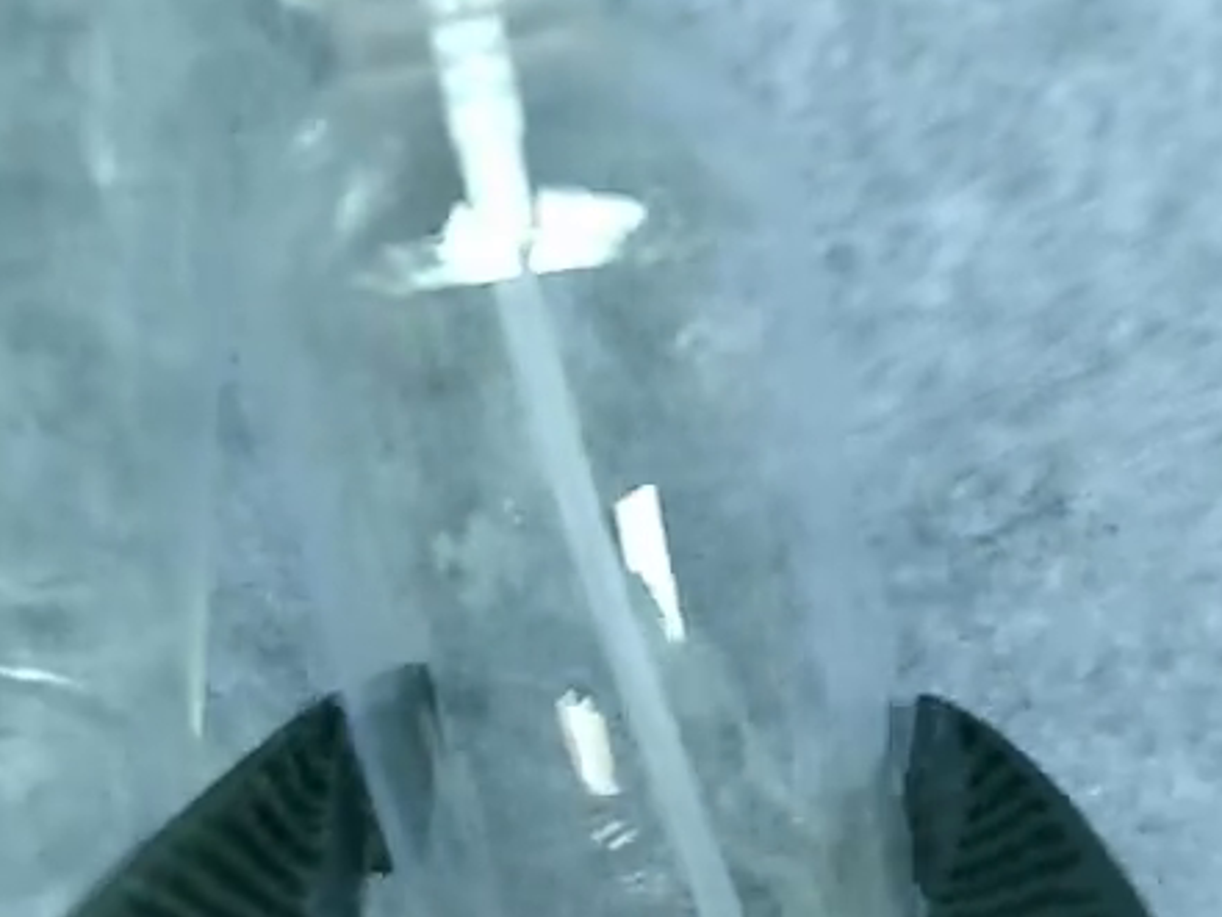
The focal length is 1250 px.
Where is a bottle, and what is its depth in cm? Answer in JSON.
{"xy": [547, 389], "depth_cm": 11.2}
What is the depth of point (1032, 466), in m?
0.116
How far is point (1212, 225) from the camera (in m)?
0.109
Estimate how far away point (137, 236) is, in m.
0.107
